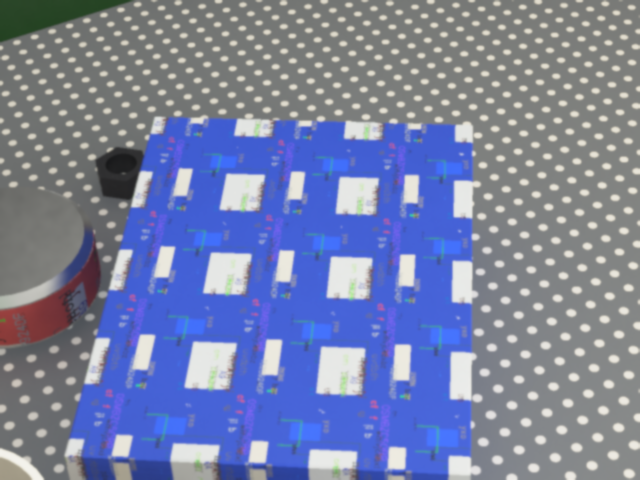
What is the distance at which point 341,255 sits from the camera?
2.043 ft

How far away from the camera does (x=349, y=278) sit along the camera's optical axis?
0.612 meters

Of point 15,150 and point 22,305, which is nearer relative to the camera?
point 22,305

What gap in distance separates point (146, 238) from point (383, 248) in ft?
0.349

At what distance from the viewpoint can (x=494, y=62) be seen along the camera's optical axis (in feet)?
2.712

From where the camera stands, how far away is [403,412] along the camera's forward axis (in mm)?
557

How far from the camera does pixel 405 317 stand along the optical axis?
594mm

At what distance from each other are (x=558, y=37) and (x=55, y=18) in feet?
1.370

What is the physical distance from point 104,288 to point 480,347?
18.8 cm

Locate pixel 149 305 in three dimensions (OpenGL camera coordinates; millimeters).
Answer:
(-73, -28, -604)

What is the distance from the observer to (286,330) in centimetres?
59.1

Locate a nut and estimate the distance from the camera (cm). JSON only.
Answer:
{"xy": [114, 169], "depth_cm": 76.1}

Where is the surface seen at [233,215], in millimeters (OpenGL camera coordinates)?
(-39, 11, -644)

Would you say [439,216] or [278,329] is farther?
[439,216]

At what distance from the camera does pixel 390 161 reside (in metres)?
0.668

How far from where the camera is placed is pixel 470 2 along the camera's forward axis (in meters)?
0.872

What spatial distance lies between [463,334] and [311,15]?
33.8 cm

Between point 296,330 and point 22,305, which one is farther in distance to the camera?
point 22,305
